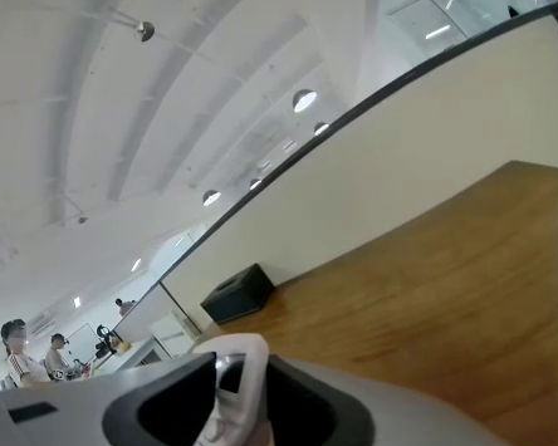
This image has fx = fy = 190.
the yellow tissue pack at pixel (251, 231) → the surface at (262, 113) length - not in the image
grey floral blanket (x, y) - not in frame
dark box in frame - true
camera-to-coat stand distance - not found
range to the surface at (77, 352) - 213 cm
